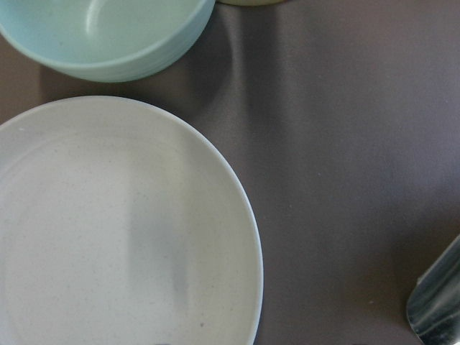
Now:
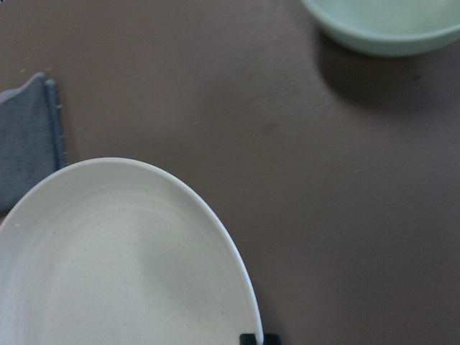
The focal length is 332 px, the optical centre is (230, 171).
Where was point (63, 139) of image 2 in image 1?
out of view
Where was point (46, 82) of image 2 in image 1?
out of view
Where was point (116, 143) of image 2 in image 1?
out of view
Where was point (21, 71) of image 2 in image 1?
out of view
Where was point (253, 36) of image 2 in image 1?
out of view
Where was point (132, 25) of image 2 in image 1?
out of view
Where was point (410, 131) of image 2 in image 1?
[84, 155]
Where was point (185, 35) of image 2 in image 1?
out of view
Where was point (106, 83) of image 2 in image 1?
out of view
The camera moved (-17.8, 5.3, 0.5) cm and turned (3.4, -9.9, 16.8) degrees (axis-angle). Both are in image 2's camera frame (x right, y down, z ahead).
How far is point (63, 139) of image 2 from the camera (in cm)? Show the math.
Match in image 1: out of view, so can't triangulate
Depth ≈ 32.4 cm
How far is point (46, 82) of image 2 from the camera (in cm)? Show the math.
Match in image 1: out of view, so can't triangulate
Depth ≈ 33.8 cm
